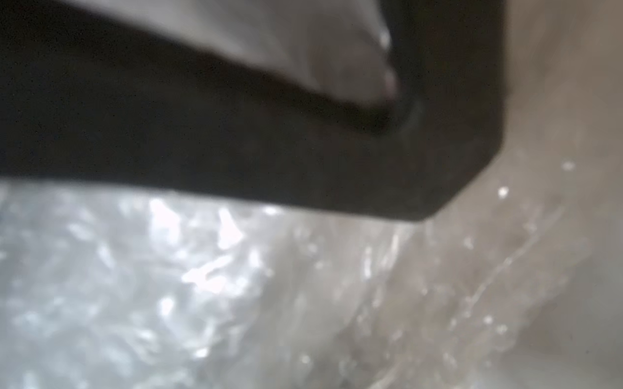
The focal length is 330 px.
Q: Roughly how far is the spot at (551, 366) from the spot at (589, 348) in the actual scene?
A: 0.014m
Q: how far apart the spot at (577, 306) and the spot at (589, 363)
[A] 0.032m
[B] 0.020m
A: B
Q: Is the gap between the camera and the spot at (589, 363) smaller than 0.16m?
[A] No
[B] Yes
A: B
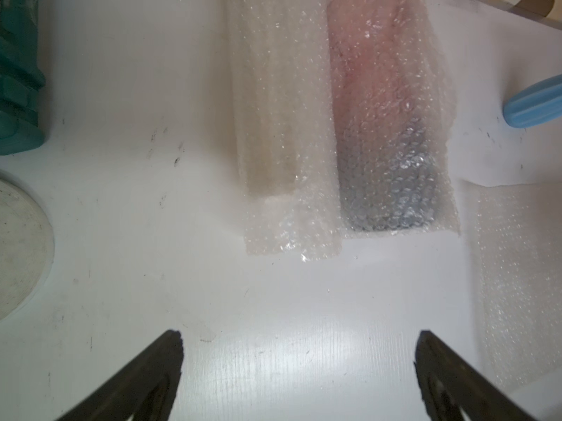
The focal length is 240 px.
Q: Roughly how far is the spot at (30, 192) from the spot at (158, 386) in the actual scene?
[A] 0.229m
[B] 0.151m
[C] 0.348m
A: A
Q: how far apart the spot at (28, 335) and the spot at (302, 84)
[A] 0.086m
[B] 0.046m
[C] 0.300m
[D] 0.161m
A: C
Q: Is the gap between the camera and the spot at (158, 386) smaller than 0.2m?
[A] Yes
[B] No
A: A
